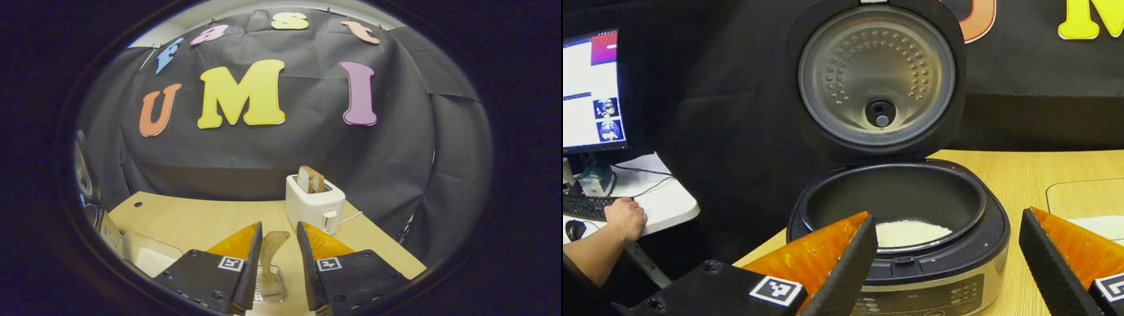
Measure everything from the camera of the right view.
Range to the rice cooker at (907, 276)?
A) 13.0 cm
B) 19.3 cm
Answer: B
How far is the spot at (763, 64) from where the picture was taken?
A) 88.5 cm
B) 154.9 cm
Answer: A
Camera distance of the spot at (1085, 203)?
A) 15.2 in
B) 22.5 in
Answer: A
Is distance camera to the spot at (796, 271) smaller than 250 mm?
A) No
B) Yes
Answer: B
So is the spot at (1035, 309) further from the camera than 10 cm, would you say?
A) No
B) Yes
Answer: B
